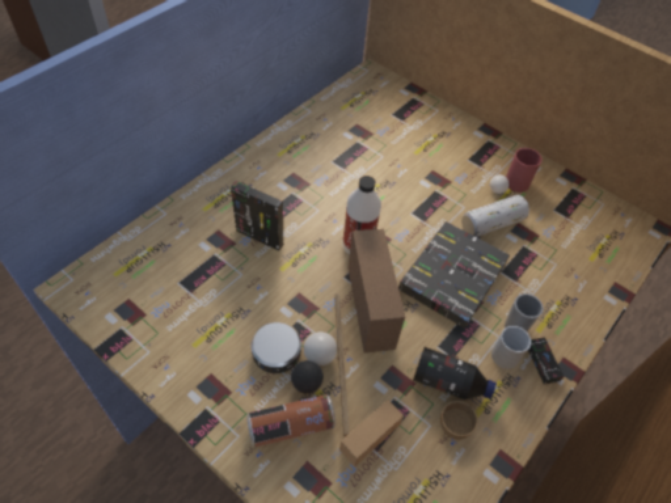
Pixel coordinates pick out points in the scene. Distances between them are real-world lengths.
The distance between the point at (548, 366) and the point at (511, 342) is 72 mm.
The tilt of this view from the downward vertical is 37 degrees.
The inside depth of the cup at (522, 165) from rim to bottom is 77 mm.
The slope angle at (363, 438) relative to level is 1 degree.
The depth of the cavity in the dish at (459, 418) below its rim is 20 mm.
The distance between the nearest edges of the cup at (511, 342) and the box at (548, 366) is 21 mm.
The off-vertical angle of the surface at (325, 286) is 90 degrees.
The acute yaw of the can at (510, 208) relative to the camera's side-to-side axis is 25 degrees.
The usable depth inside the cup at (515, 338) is 58 mm.
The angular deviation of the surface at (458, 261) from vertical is 90 degrees.
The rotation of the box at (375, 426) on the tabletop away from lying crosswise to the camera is 42 degrees.
